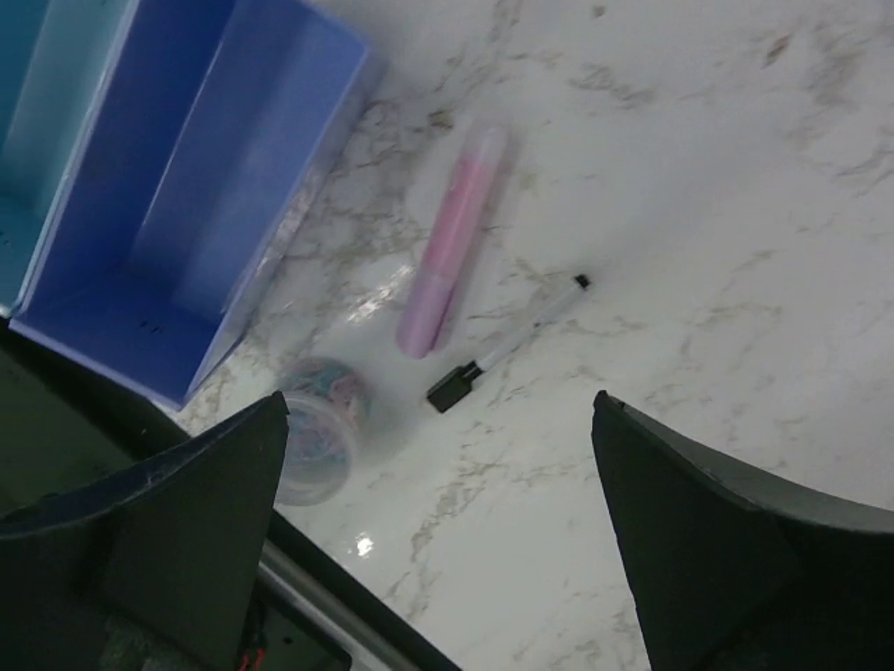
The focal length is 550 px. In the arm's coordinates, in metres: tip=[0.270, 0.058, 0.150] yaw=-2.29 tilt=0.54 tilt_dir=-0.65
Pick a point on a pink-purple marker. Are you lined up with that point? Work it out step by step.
Pink-purple marker: at (482, 153)
Going straight down, the gripper lands at: (449, 298)
Gap right in the picture ~ 0.016 m
Gap up in the picture ~ 0.067 m
Picture right, in the arm's axes = (cos(yaw), sin(yaw)) = (cos(-2.29), sin(-2.29)) = (-0.659, -0.752)
Picture up, in the arm's axes = (-sin(yaw), cos(yaw)) = (0.752, -0.659)
Move = gap right * picture right + gap up * picture up = 0.016 * (-0.659, -0.752) + 0.067 * (0.752, -0.659) = (0.040, -0.056) m
New position = tip + move = (0.270, 0.058) + (0.040, -0.056) = (0.310, 0.002) m
Distance to move = sqrt(0.040**2 + (-0.056)**2) = 0.069 m
Lined up (within 0.02 m)? 0.069 >= 0.02, so no
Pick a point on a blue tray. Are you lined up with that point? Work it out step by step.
Blue tray: at (233, 104)
Going straight down, the gripper lands at: (449, 298)
Gap right in the picture ~ -0.102 m
Gap up in the picture ~ 0.090 m
Picture right, in the arm's axes = (cos(yaw), sin(yaw)) = (cos(-2.29), sin(-2.29)) = (-0.659, -0.752)
Picture up, in the arm's axes = (-sin(yaw), cos(yaw)) = (0.752, -0.659)
Move = gap right * picture right + gap up * picture up = -0.102 * (-0.659, -0.752) + 0.090 * (0.752, -0.659) = (0.135, 0.017) m
New position = tip + move = (0.270, 0.058) + (0.135, 0.017) = (0.405, 0.075) m
Distance to move = sqrt(0.135**2 + 0.017**2) = 0.136 m
Lined up (within 0.02 m)? 0.136 >= 0.02, so no
